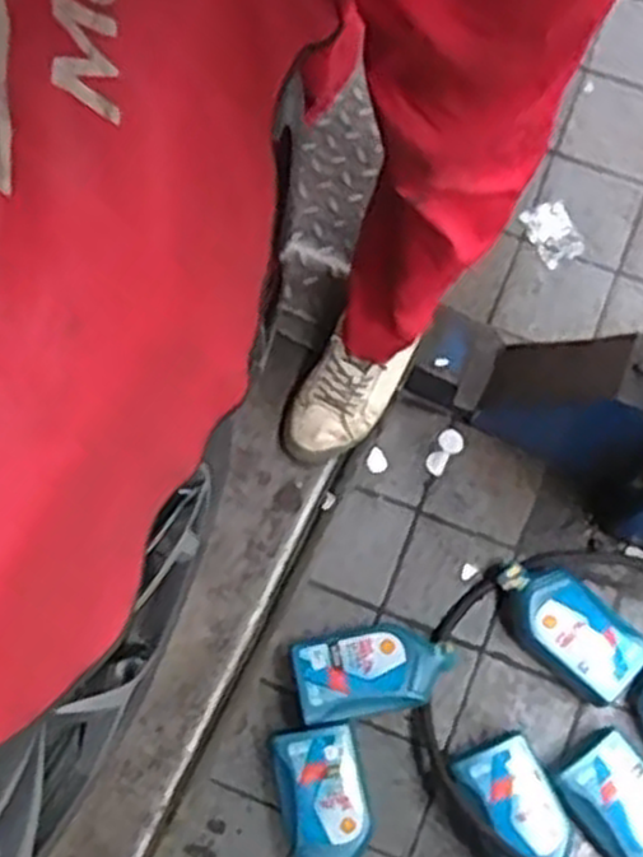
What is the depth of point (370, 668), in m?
1.30
